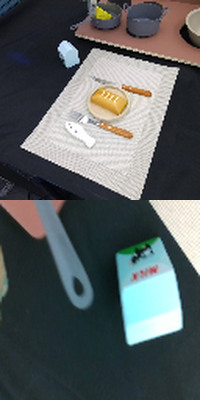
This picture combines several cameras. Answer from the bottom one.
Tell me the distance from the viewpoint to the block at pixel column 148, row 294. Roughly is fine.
Its depth is about 19 cm.
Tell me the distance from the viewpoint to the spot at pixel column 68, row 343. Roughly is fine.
Its depth is about 26 cm.
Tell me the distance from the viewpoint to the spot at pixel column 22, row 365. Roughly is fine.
Its depth is about 27 cm.
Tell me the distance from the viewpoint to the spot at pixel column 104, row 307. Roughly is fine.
Its depth is about 24 cm.
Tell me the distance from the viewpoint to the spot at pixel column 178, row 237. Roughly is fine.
Its depth is about 21 cm.
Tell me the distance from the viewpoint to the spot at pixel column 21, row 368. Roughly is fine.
Its depth is about 27 cm.
